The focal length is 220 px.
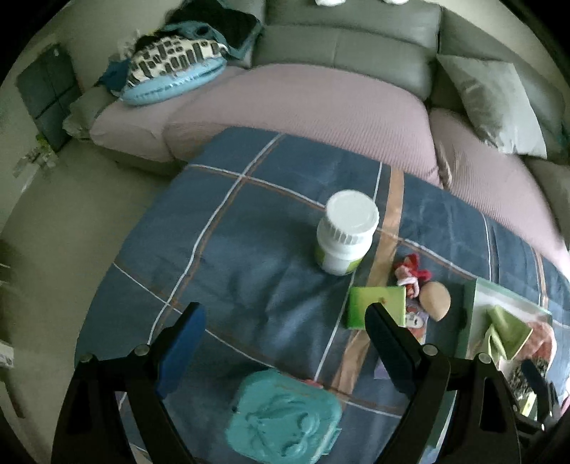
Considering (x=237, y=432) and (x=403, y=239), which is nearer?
(x=237, y=432)

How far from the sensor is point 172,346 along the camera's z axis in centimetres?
7.2

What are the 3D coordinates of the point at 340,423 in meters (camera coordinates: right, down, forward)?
(0.059, 0.188, 0.169)

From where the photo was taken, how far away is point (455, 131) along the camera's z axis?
0.433m

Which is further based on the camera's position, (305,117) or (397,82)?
(397,82)

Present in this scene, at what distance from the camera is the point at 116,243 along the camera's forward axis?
822mm

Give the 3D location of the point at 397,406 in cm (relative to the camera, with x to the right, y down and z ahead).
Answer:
(12.7, 18.0, 17.1)

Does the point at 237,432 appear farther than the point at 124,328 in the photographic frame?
No

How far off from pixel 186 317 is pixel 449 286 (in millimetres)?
303

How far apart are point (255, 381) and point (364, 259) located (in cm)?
18.8

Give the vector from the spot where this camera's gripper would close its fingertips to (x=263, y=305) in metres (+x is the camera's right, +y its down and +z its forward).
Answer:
(-0.023, 0.031, 0.106)

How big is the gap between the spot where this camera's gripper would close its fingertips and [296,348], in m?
0.112

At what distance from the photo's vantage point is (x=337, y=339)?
0.708 feet

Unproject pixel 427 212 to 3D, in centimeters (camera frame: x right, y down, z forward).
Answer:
(22.1, -5.1, 28.2)

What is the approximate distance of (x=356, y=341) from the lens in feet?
0.700

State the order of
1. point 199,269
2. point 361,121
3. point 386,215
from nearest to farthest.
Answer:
point 199,269
point 386,215
point 361,121

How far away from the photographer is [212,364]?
0.205 metres

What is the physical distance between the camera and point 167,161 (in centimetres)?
63.8

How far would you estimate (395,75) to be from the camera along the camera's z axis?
0.542 metres

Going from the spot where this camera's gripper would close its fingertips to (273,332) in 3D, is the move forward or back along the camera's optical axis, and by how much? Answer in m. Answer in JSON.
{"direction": "forward", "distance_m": 0.092}

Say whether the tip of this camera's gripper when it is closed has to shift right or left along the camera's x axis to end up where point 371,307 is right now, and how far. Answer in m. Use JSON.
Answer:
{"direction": "right", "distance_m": 0.045}

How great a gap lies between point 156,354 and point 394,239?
0.283 m

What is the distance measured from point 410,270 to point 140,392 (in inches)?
10.46

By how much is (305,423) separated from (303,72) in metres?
0.854

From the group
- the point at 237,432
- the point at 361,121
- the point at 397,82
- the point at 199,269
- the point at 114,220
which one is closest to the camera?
the point at 237,432

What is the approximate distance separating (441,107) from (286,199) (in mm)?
790

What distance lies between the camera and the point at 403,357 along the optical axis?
0.068 m
